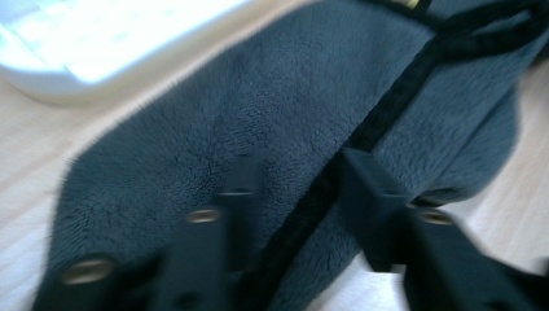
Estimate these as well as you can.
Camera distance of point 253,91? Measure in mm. 134
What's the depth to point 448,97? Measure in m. 0.13
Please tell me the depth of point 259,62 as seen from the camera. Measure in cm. 15
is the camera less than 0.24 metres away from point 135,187 yes
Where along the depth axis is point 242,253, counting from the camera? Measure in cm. 8
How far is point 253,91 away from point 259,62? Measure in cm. 2
